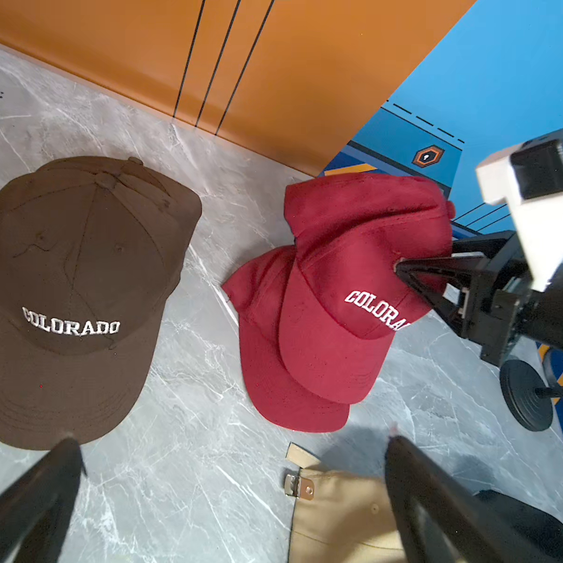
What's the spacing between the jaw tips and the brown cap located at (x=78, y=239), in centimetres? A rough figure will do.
20 cm from the fingertips.
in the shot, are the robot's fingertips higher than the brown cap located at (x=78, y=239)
No.
